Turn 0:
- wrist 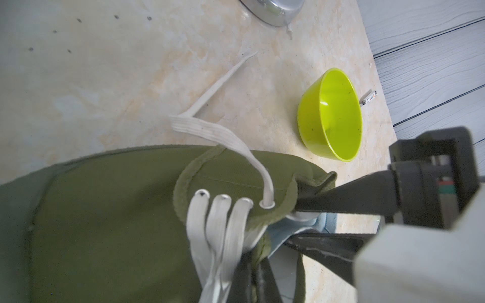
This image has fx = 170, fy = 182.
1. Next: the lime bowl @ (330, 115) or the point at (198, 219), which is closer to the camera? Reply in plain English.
The point at (198, 219) is in front.
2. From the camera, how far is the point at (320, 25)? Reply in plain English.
I'd estimate 29.8 centimeters.
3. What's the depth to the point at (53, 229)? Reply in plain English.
9.2 centimeters or so.
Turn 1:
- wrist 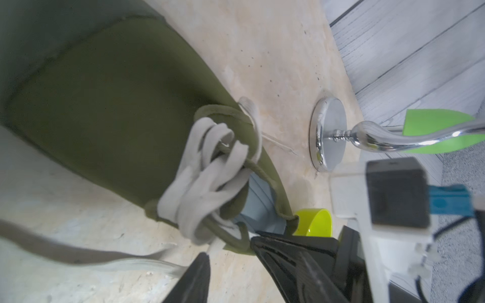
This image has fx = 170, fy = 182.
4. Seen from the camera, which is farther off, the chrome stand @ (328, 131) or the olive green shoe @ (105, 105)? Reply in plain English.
The chrome stand.
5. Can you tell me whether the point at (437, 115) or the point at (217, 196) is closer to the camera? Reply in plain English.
Looks like the point at (217, 196).
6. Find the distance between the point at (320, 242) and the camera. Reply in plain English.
Roughly 13.9 centimeters.
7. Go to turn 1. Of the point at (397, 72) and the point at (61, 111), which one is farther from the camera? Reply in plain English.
the point at (397, 72)
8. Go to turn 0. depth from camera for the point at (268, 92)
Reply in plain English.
It's about 21.2 centimeters away.
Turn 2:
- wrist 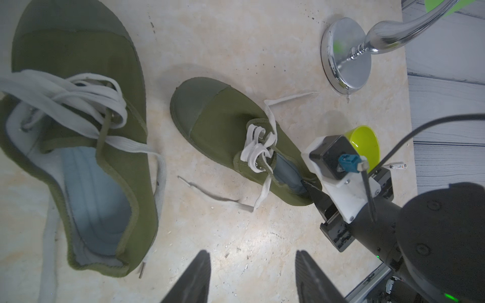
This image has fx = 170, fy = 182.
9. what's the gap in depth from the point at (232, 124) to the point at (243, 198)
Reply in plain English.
5.5 centimeters farther.
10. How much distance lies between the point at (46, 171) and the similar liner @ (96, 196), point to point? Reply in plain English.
Somewhere around 5.3 centimeters.
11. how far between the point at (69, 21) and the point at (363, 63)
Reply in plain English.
Approximately 49.7 centimeters.
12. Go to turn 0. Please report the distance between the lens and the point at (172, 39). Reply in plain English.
14.6 centimeters, roughly.
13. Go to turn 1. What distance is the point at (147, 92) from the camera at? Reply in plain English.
11.6 centimeters, roughly.
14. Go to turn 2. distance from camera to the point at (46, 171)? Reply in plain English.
About 13.4 centimeters.
